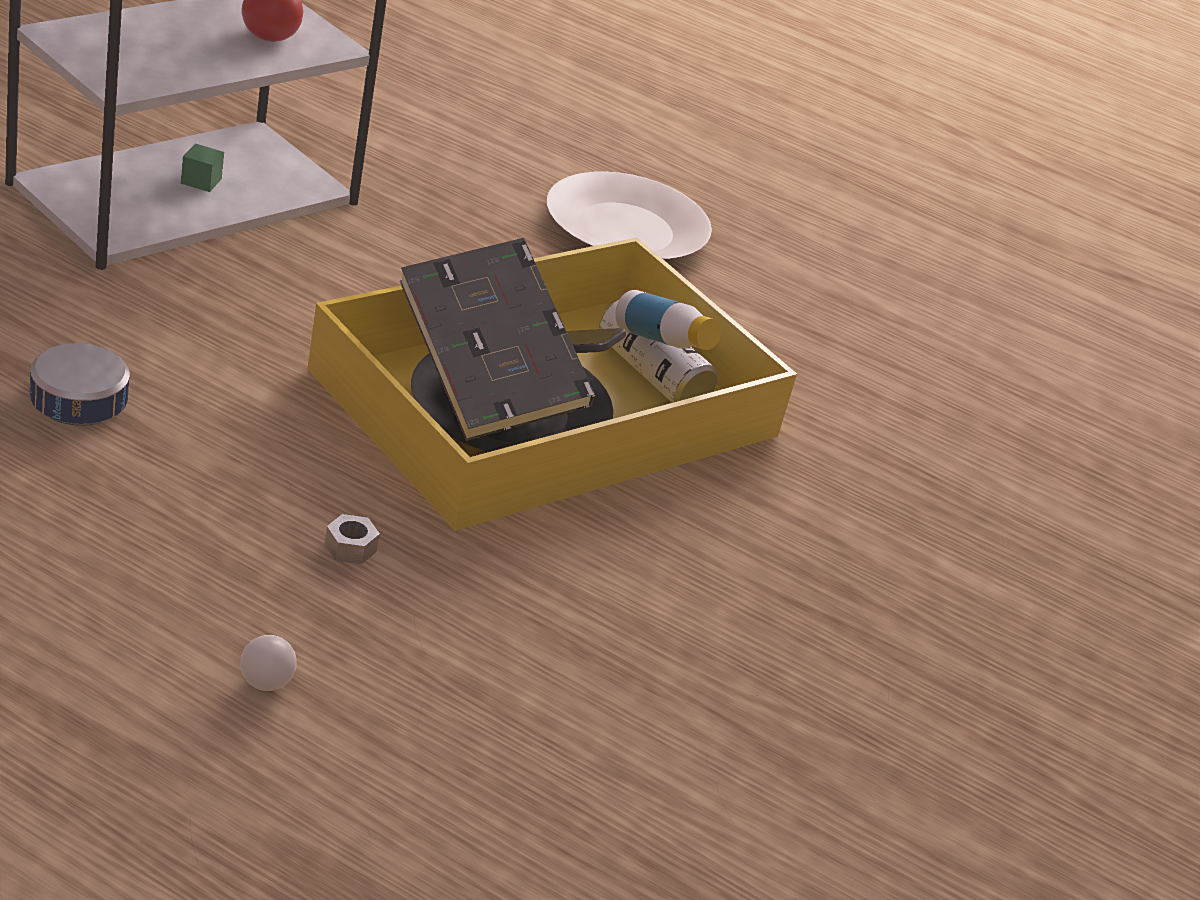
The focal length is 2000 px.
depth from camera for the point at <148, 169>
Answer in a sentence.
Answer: The depth is 2.11 meters.
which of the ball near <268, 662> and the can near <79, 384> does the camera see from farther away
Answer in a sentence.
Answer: The can is the farther one.
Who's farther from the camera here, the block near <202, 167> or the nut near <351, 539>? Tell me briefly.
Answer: Probably the block.
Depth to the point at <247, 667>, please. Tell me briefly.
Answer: 1.51 meters.
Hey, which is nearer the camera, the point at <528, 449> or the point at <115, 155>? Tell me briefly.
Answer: the point at <528, 449>
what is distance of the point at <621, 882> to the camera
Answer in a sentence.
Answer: The depth is 1.45 meters.
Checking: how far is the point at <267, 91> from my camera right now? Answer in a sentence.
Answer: I'd estimate 2.22 meters.
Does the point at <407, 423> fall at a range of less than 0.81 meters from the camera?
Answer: no
